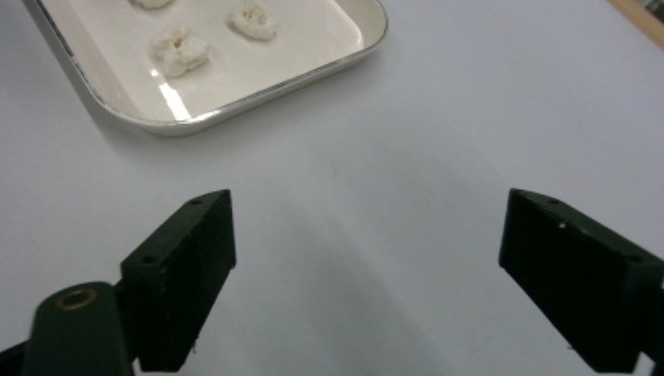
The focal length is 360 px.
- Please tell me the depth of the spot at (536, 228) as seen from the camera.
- Around 8 centimetres
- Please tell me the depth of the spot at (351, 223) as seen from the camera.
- Around 16 centimetres
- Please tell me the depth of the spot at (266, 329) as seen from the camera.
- Around 13 centimetres
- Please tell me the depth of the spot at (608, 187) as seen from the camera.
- Around 21 centimetres
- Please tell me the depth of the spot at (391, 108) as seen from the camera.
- Around 19 centimetres
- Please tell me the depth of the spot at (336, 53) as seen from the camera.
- Around 20 centimetres
